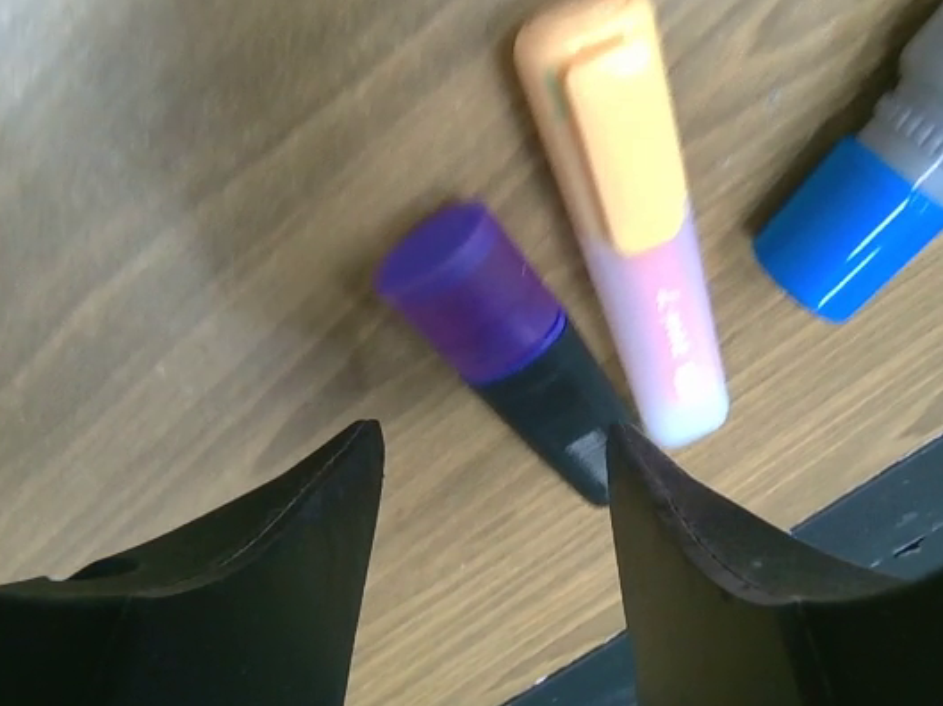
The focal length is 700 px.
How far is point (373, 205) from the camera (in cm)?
13.2
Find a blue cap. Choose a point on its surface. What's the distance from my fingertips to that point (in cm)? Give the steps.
Where the fingertips would meet: at (493, 435), depth ~ 14.9 cm
Blue cap: at (858, 221), depth ~ 14.0 cm
Ahead = object depth - fingertip depth = 14.0 - 14.9 = -0.9 cm
Right of the fingertips ~ 7.4 cm
Down from the fingertips ~ -4.4 cm
Distance = sqrt(ahead**2 + right**2 + down**2) = sqrt((-0.9)**2 + 7.4**2 + (-4.4)**2) = 8.7 cm
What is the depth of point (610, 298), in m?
0.150
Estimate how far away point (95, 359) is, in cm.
13.7
